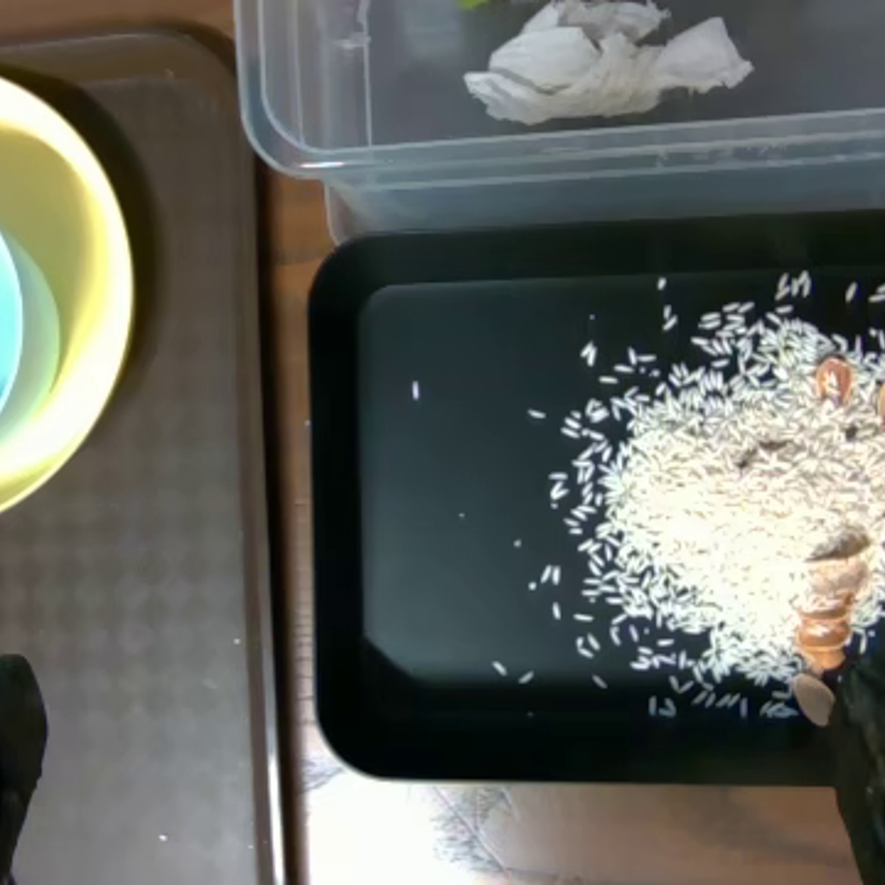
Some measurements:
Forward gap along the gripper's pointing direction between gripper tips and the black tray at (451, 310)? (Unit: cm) 23.2
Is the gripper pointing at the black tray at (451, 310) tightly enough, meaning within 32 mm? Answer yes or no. Yes
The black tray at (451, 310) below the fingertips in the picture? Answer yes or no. No
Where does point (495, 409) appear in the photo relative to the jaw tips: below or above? Above
